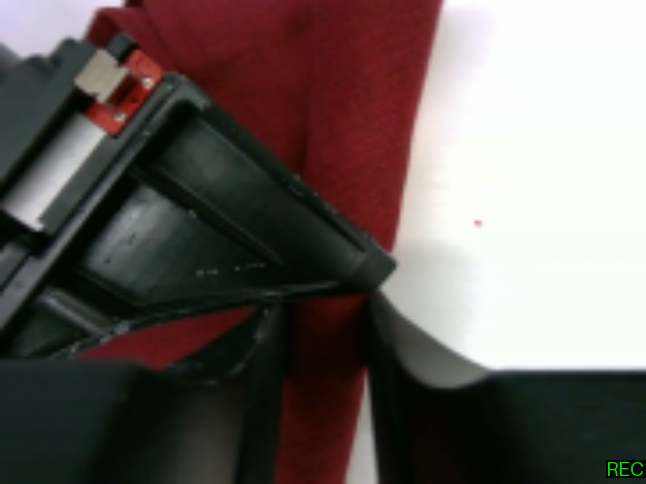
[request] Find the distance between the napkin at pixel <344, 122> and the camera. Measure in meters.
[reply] 0.128
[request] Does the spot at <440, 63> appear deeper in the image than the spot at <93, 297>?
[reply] yes
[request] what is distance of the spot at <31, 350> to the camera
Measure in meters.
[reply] 0.097
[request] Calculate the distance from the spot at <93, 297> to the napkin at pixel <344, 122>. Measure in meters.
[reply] 0.088
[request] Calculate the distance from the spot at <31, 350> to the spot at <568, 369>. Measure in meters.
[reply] 0.159
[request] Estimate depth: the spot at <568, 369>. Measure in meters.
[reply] 0.132
